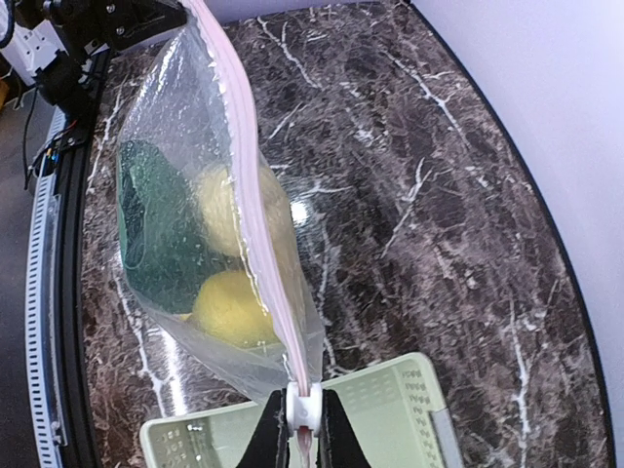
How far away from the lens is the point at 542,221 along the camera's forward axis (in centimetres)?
41.8

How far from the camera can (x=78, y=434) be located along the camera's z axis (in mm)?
331

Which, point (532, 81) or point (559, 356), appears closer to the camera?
point (559, 356)

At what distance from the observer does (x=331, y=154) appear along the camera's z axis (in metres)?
0.47

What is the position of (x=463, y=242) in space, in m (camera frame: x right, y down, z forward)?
(0.215, 0.010, 0.414)

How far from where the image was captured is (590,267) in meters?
0.36

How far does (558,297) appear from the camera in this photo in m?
0.38

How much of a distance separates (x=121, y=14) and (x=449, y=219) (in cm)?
43.6

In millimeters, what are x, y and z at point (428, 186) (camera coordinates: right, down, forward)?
(177, -68, 446)

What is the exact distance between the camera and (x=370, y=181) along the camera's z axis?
45.3cm

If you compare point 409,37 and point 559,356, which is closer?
point 559,356

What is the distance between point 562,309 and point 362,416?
31.9 centimetres

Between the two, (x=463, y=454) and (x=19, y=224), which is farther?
(x=19, y=224)

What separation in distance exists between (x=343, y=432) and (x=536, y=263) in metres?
0.46

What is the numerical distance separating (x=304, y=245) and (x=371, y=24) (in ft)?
1.66

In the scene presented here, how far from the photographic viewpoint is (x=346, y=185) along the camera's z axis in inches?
17.77

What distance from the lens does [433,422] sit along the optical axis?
10.97 inches
